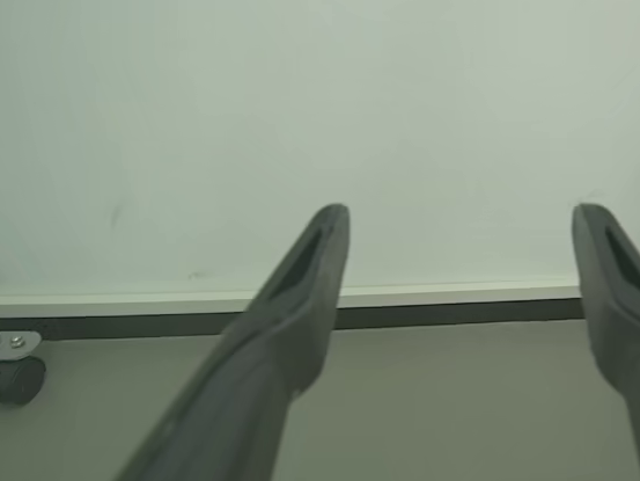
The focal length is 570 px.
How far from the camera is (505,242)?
70.8cm

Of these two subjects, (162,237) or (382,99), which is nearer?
(382,99)

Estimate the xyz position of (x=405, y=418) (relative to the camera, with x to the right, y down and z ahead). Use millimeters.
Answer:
(104, 214, 673)

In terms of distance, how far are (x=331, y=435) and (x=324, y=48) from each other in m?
0.43

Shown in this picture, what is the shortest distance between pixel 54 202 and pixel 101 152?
8.7 cm

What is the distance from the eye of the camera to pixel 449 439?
0.64m

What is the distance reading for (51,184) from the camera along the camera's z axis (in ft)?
2.28

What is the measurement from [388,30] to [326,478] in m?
0.48

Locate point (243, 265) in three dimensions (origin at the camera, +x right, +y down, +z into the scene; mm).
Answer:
(-90, 32, 745)

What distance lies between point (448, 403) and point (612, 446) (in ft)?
0.66

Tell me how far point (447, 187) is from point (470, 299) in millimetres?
174

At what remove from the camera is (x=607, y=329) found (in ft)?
0.28

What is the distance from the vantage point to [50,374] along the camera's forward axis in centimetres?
76.1

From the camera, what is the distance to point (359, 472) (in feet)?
2.05

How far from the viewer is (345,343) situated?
0.77 metres

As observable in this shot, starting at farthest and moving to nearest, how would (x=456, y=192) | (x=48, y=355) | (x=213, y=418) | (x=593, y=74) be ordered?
(x=48, y=355) → (x=456, y=192) → (x=593, y=74) → (x=213, y=418)

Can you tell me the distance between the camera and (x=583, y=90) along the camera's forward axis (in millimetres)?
589

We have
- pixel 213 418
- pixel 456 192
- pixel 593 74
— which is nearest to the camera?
pixel 213 418

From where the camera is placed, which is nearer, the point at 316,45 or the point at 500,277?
the point at 316,45

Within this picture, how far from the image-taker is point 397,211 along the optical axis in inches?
27.16

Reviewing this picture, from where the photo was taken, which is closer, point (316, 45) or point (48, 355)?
point (316, 45)

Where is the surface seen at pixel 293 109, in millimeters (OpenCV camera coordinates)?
(-27, -143, 628)

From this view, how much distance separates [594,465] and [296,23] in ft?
1.92
